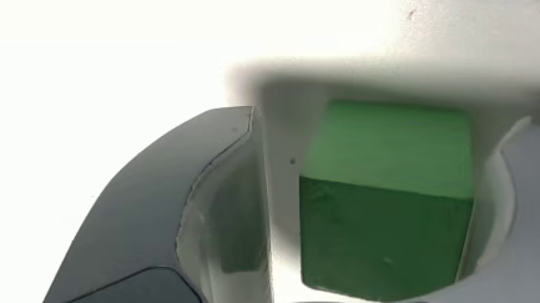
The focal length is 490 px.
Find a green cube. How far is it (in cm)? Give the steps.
Pixel: (385, 181)
Edge pixels: (299, 193), (470, 211)
Apparent size = sqrt((470 - 299)^2 + (211 - 193)^2) = 172 px
Physical size ≈ 3.8 cm
Depth = focal length * physical size / apparent size = 490 * 3.8 / 172 = 10.8 cm
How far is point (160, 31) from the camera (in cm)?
15.1
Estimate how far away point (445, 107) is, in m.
0.136
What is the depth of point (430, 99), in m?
0.136
